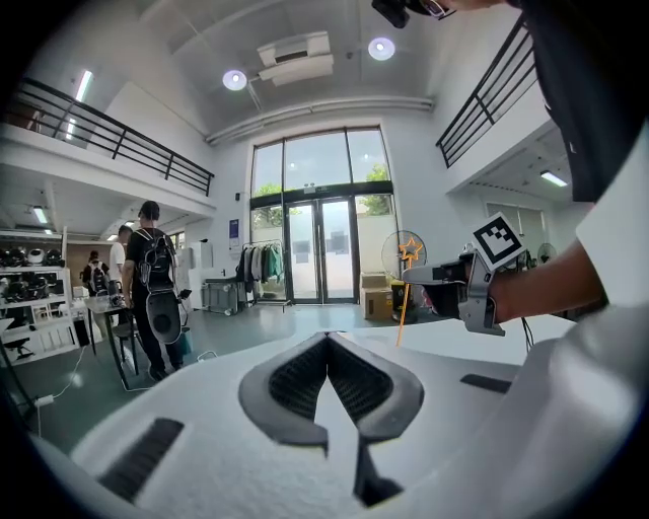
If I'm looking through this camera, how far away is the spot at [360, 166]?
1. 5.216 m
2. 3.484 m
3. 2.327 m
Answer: 2
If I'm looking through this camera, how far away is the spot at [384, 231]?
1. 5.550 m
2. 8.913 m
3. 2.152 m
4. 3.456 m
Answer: 4
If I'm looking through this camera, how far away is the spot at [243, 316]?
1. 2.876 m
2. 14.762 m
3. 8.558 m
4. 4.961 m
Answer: 1
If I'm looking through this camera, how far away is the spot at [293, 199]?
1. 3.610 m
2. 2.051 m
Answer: 1
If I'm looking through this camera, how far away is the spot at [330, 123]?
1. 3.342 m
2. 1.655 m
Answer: 1
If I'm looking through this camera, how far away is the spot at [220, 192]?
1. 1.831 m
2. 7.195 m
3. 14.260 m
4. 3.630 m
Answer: 4
